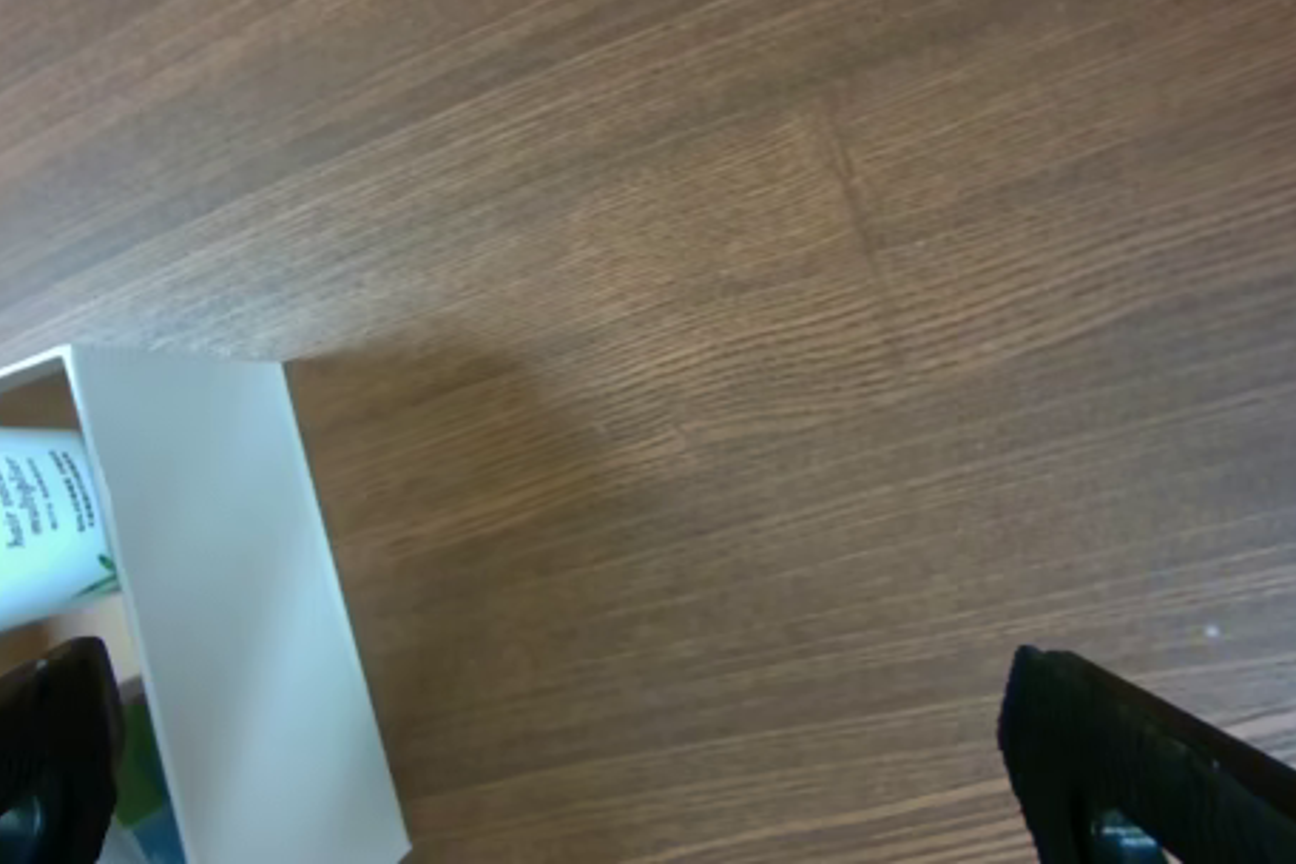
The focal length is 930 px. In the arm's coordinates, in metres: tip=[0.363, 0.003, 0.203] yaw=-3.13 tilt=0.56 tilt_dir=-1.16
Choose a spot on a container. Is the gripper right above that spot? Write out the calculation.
Container: at (225, 581)
Where the gripper would land: (741, 506)
Offset right in the image: about -0.153 m
Offset up in the image: about -0.022 m
Image right, in the arm's axes = (cos(yaw), sin(yaw)) = (cos(-3.13), sin(-3.13)) = (-1.000, -0.012)
Image up, in the arm's axes = (-sin(yaw), cos(yaw)) = (0.012, -1.000)
Move = offset right * image right + offset up * image up = -0.153 * (-1.000, -0.012) + (-0.022) * (0.012, -1.000) = (0.153, 0.024) m
Goal = tip + move = (0.363, 0.003) + (0.153, 0.024) = (0.516, 0.027) m
Length of the move = sqrt(0.153^2 + 0.024^2) = 0.155 m
Lined up (within 0.02 m)? 0.155 >= 0.02, so no
